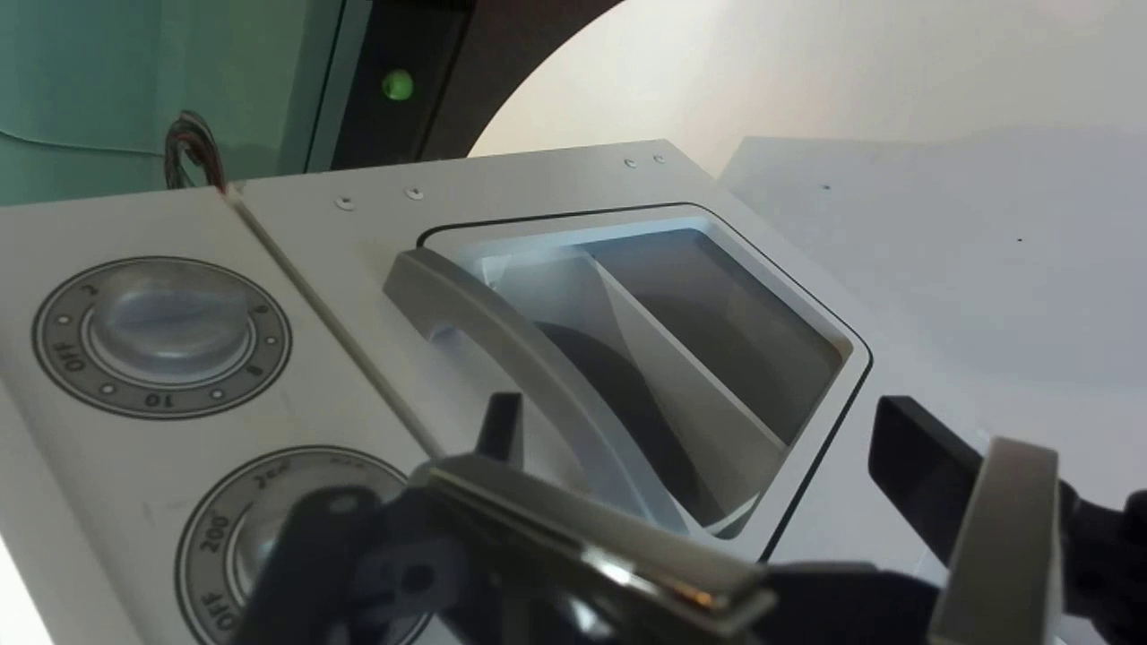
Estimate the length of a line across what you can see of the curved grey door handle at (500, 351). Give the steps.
Actual size ≈ 12.2 cm
Edge pixels: (398, 255), (685, 523)
Size in pixels = √((685 - 398)² + (523 - 255)²) = 393 px
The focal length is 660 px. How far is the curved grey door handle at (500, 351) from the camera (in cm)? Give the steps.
Depth = focal length × actual size / size in pixels = 660 × 12.2 / 393 = 20.5 cm
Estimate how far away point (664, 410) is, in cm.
29.8
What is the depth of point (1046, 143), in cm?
36.5
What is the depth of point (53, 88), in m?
1.61
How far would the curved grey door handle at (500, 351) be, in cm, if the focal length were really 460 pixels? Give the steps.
Depth = focal length × actual size / size in pixels = 460 × 12.2 / 393 = 14.3 cm
